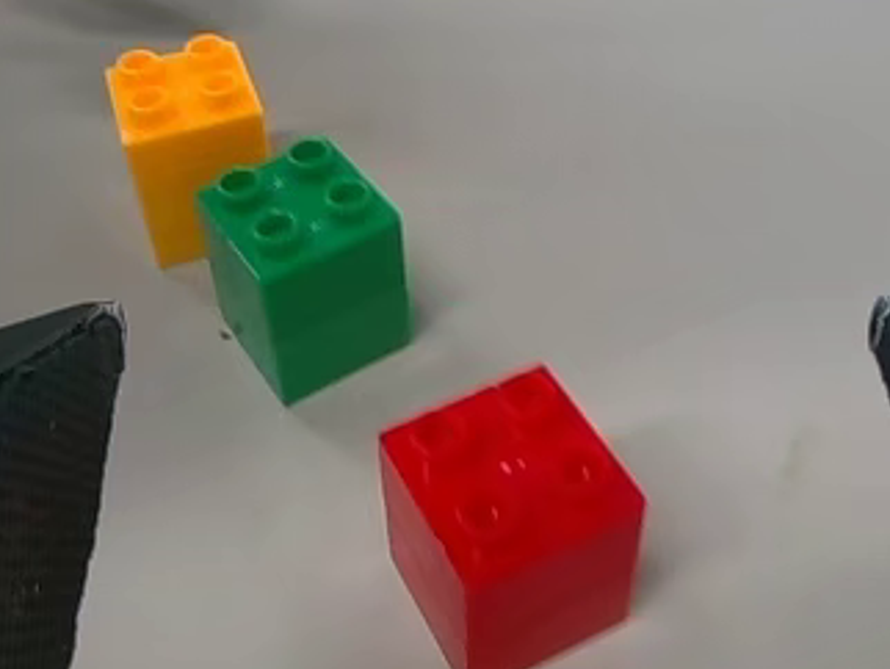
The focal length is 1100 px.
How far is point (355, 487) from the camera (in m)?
0.214
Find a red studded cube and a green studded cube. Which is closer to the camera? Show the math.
Red studded cube: pixel (509, 501), depth ≈ 16.5 cm
Green studded cube: pixel (302, 233), depth ≈ 21.2 cm
Depths: 16.5 < 21.2
Answer: red studded cube
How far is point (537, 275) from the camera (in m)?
0.254
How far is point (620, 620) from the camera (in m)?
0.187
